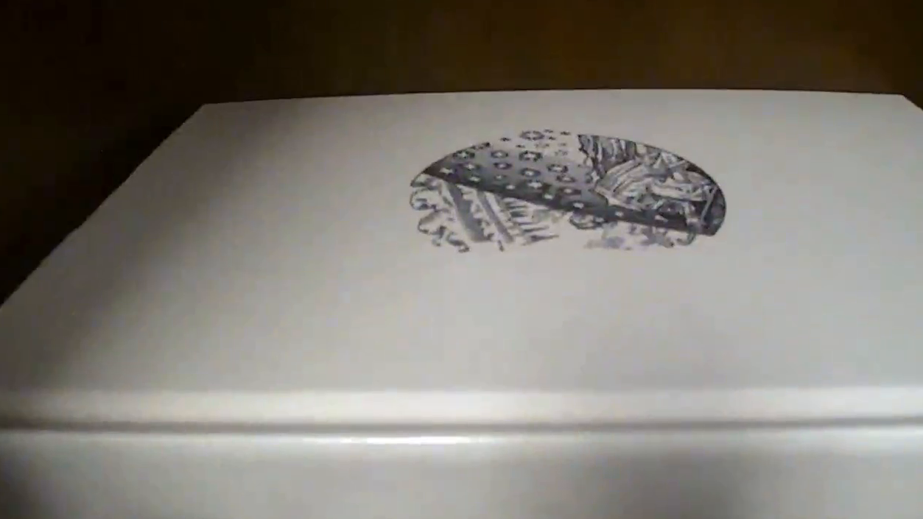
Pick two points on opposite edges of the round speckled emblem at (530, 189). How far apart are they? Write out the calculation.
True span ≈ 7.2 cm
Edges: (411, 191), (718, 186)
Apparent span = √((718 − 411)² + (191 − 186)²) = 307 px
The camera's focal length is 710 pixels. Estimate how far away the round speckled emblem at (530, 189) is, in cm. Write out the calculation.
Depth = focal length × true span ÷ apparent span = 710 × 7.2 ÷ 307 = 16.7 cm
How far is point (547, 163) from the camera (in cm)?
17.9
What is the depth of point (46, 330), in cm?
12.9
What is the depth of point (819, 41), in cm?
21.8
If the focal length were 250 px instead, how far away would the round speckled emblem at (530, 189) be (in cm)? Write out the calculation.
Depth = focal length × true span ÷ apparent span = 250 × 7.2 ÷ 307 = 5.9 cm
